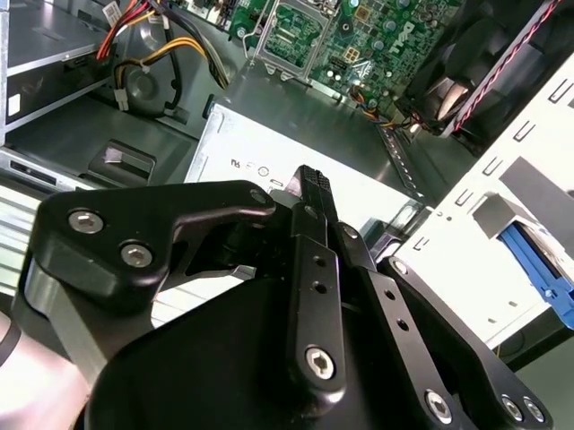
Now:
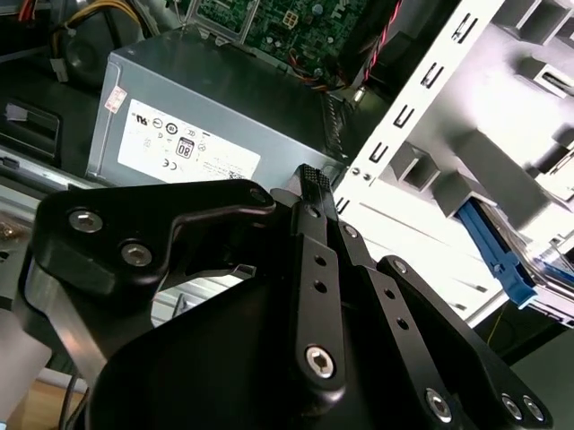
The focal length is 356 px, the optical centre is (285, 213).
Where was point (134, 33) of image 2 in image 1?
[194, 65]
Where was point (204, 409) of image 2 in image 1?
on the gripper
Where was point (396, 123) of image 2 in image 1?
[485, 172]
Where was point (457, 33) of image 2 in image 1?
[554, 95]
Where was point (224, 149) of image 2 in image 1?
hidden
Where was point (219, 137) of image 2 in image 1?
hidden
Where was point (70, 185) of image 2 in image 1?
hidden
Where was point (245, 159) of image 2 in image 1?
hidden
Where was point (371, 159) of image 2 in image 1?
[456, 203]
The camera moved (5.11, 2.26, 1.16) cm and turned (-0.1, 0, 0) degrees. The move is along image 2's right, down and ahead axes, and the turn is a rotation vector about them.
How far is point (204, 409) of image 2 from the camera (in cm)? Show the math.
Match in image 1: it moves with the camera, so can't triangulate
Depth by eye: about 5.6 cm
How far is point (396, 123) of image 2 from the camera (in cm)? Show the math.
Match in image 1: (485, 172)
Lens distortion: small
With the camera's turn undone = (485, 172) rotated by (0.1, 0, 0) degrees = (485, 171)
Disparity in x = 485 - 396 = 89 px
Pixels from centre = 485 - 285 = 200 px
Depth = (focal length * move right - pixels from centre * move ahead) / disparity = (356 * 5.11 - 200 * 1.16) / 89 = (1819.16 - 232) / 89 = 1587.16 / 89 = 17.8 cm
